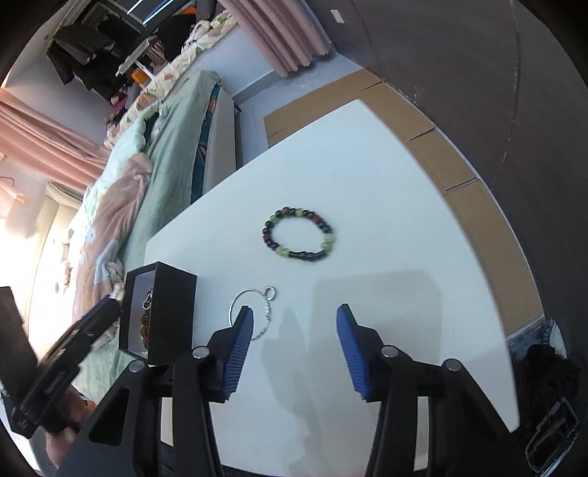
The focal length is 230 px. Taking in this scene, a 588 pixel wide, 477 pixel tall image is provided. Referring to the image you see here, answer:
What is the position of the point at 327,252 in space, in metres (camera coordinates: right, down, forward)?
(0.028, 0.001, 0.188)

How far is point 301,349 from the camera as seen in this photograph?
0.17m

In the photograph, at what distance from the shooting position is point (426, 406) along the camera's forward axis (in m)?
0.10

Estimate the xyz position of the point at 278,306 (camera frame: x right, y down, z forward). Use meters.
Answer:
(-0.014, 0.049, 0.195)

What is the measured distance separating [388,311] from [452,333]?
0.166ft

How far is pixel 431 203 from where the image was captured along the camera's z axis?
15.0 centimetres

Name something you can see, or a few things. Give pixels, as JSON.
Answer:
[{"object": "bracelet", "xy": [298, 234]}]

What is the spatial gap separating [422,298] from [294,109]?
124.9 cm

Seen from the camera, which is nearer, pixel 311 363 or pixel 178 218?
pixel 311 363

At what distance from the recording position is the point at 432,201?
15.1cm

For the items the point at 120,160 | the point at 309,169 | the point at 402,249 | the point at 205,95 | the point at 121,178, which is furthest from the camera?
the point at 205,95

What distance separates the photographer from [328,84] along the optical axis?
3.362ft

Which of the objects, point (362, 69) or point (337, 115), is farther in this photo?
point (362, 69)

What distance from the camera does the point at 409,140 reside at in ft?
2.18

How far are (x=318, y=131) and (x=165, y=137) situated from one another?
70.0 cm

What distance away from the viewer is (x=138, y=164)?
0.55 metres

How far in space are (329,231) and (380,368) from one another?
0.13m

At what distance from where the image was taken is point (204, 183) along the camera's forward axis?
68.8 centimetres
